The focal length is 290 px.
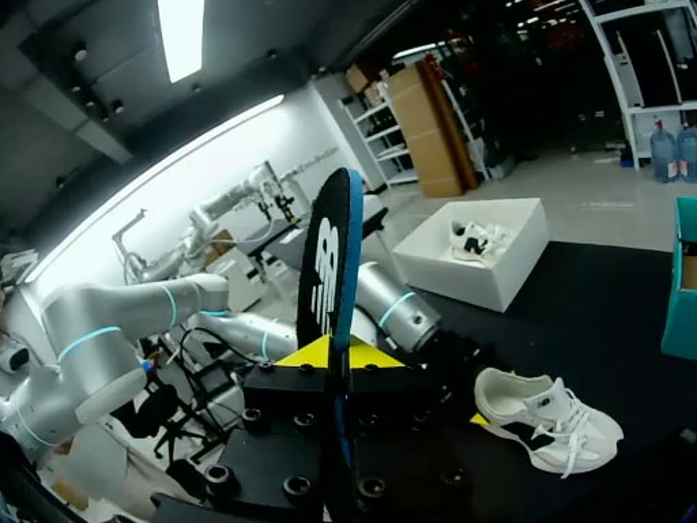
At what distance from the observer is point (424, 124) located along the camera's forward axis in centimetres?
323.0

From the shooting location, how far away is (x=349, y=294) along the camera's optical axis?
0.356 feet

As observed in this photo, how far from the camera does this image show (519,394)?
37.2 cm

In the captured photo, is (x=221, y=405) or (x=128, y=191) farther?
(x=128, y=191)

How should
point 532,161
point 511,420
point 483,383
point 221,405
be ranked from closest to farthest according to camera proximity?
point 511,420 < point 483,383 < point 221,405 < point 532,161

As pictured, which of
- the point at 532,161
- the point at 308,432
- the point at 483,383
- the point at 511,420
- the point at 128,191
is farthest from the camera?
the point at 128,191

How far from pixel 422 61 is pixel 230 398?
387.5cm

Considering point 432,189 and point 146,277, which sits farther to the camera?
point 432,189

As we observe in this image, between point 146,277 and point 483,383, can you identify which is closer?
point 483,383

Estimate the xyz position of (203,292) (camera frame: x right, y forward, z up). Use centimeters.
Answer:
(-33.0, 60.0, -7.6)

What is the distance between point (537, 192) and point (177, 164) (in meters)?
4.96

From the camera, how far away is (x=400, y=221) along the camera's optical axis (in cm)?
367.8

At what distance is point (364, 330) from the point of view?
508mm

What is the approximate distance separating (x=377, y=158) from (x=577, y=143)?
3.49 m

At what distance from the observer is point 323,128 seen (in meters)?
4.75

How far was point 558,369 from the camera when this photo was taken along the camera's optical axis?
0.41m

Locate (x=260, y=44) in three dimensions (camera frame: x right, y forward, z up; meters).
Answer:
(-1.348, 3.352, 3.301)

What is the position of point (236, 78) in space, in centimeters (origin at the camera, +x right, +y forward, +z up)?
(-192.6, 393.0, 309.1)

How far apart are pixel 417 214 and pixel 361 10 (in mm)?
3067

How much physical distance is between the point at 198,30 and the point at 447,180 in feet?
10.44

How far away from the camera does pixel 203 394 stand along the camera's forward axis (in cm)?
167.5

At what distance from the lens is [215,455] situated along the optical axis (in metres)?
1.54

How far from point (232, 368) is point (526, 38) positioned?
188.54 inches
